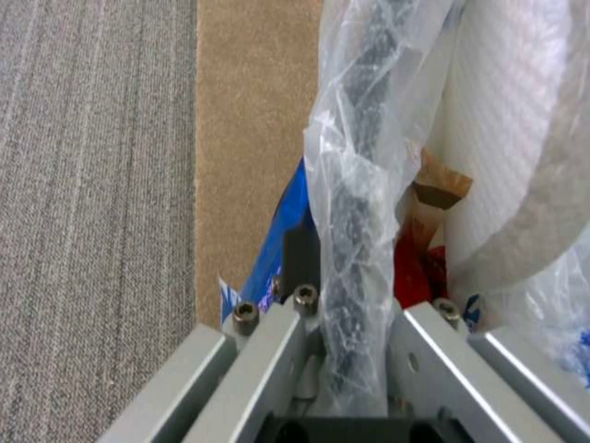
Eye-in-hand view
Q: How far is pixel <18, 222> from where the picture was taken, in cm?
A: About 41.2 cm.
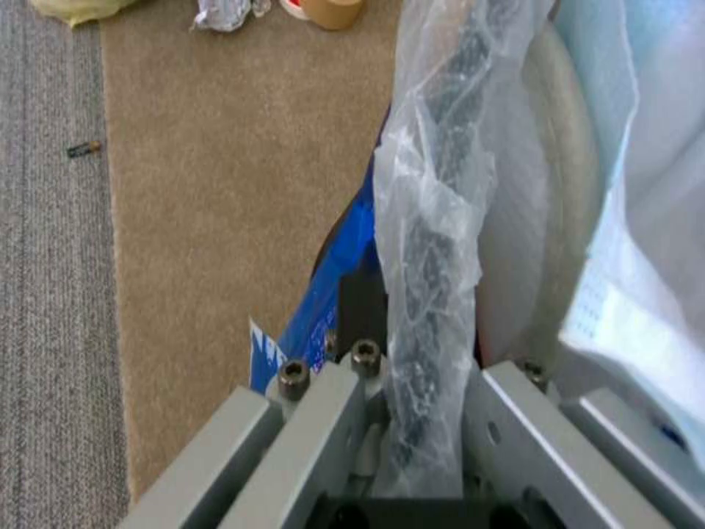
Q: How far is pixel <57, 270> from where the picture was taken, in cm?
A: About 43.2 cm.
